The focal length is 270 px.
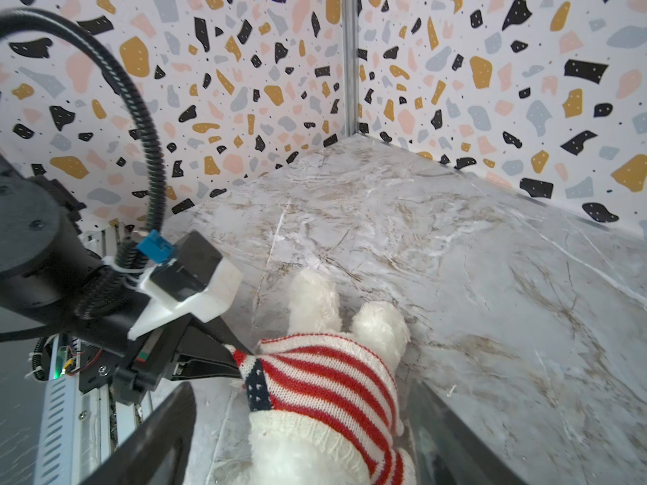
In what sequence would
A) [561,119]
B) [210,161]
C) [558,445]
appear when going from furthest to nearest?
[210,161]
[561,119]
[558,445]

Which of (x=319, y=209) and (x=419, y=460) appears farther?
(x=319, y=209)

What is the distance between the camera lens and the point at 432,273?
1.472 ft

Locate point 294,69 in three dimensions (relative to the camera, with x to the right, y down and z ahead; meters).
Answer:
(-0.080, -0.439, 0.733)

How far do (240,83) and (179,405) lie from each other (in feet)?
2.43

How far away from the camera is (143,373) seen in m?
0.18

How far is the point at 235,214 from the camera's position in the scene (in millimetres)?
619

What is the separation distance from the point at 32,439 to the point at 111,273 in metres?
0.33

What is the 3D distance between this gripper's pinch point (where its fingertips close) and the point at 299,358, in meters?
0.14

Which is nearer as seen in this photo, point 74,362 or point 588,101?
point 74,362

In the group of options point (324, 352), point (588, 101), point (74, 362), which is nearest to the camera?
point (324, 352)

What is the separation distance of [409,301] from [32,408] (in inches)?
21.00

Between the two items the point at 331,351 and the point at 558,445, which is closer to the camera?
the point at 331,351

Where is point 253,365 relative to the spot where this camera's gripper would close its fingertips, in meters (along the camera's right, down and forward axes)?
(-0.050, 0.047, 0.131)

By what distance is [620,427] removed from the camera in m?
0.29

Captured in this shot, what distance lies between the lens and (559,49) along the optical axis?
0.47 metres

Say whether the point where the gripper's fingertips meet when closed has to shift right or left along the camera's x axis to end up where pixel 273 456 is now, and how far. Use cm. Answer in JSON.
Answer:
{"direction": "left", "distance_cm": 2.7}

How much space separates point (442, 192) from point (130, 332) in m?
0.59

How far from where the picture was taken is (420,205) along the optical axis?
22.78 inches

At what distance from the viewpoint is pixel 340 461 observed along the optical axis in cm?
19.7

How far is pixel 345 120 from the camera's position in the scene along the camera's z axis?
0.89 metres

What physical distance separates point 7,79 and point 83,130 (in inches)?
4.76

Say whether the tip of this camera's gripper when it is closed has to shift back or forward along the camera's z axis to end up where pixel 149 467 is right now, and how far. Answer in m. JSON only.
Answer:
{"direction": "back", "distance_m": 0.030}

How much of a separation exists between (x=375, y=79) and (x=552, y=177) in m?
0.48

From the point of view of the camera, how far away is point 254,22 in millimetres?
630

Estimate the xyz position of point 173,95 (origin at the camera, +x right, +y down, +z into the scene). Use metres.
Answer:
(-0.344, -0.315, 0.595)

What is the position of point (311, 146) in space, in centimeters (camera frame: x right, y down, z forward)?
(-4.1, -28.8, 87.1)
